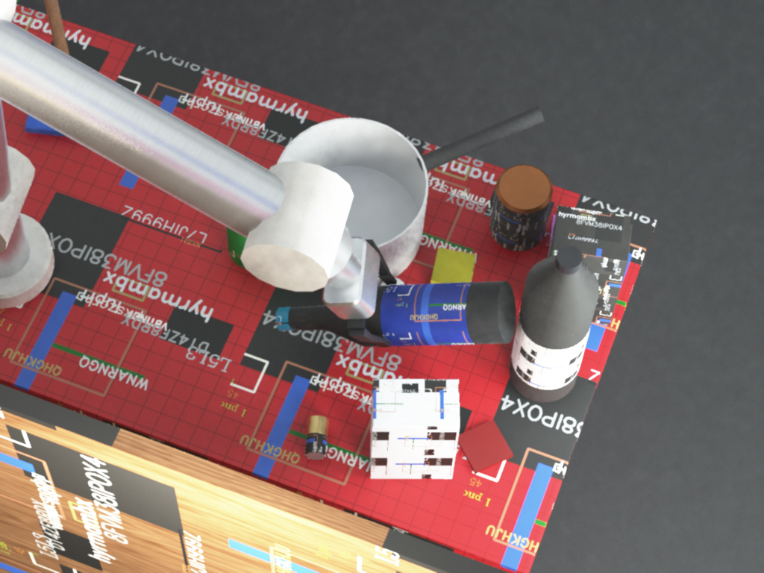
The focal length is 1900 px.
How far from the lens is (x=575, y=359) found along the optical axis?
234.1 cm

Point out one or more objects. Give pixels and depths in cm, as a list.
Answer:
- box (414, 428): 223.7 cm
- tile (484, 446): 239.4 cm

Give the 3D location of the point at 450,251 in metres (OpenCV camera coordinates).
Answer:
(0.089, -0.046, 2.474)

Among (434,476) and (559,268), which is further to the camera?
(434,476)

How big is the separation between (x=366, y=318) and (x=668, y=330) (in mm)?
965

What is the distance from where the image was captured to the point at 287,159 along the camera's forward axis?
8.145ft

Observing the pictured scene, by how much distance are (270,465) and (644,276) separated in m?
1.035

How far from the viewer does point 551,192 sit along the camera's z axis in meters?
2.451

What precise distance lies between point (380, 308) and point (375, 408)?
0.468 ft

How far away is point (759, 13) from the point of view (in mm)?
3459

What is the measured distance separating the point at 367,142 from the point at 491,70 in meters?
0.907

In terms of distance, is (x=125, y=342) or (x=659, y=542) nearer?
(x=125, y=342)

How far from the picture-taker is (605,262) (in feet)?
7.676

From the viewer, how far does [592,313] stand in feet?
7.380

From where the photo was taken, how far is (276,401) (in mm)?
2423

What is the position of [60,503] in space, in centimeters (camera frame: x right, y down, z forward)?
(-33.3, 22.5, 196.5)

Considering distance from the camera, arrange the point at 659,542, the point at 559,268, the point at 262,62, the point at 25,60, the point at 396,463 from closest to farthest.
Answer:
1. the point at 25,60
2. the point at 559,268
3. the point at 396,463
4. the point at 659,542
5. the point at 262,62

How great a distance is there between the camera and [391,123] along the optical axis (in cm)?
333.2
